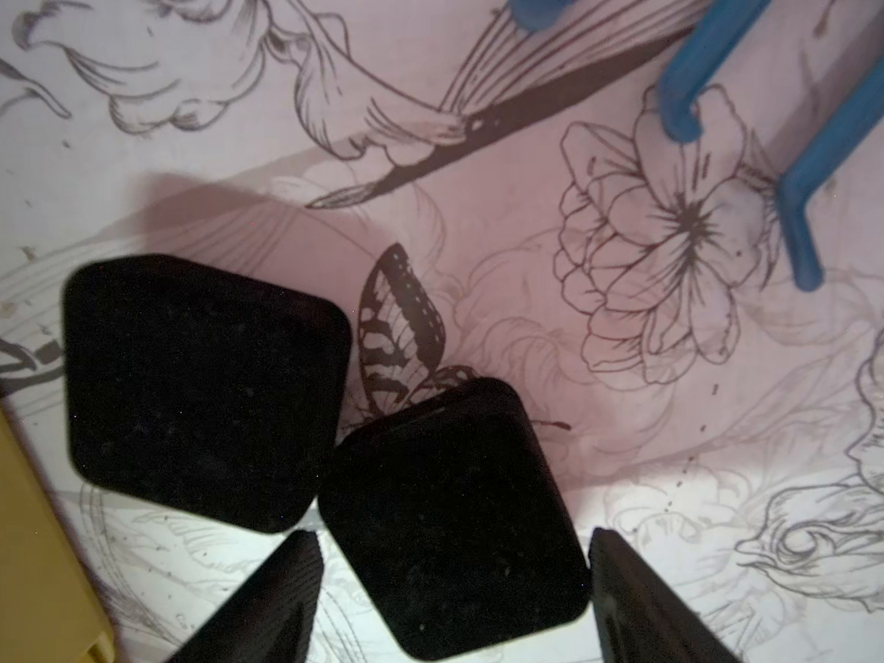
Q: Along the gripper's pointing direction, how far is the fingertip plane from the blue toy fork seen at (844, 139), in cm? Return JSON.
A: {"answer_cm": 2.4}
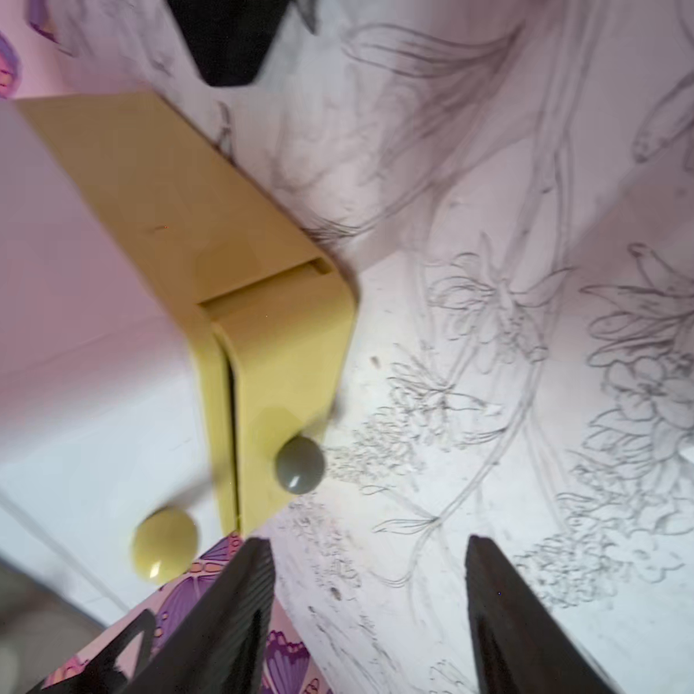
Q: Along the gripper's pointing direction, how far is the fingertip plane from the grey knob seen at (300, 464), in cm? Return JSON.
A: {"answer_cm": 9.5}
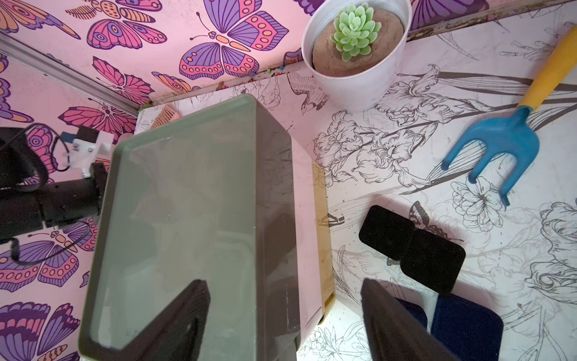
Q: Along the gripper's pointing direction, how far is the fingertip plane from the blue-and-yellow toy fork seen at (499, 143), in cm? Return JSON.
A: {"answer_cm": 18.1}
